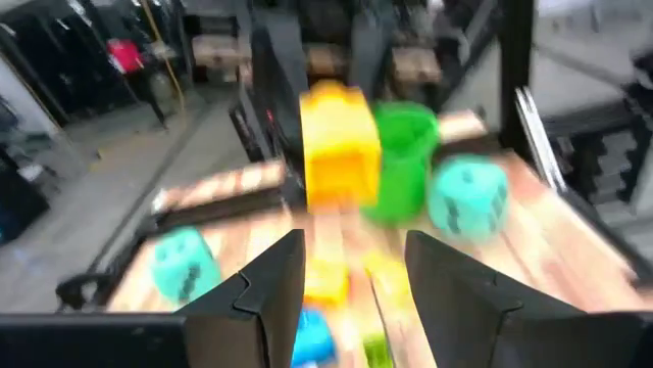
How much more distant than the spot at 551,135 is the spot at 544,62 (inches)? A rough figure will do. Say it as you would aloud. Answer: Eighty-seven inches.
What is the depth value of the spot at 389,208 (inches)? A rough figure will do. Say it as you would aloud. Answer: Nineteen inches.
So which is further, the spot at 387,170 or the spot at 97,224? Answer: The spot at 97,224.
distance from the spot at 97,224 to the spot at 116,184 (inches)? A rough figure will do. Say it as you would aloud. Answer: Twenty-seven inches.
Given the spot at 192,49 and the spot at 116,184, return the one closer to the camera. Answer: The spot at 192,49.
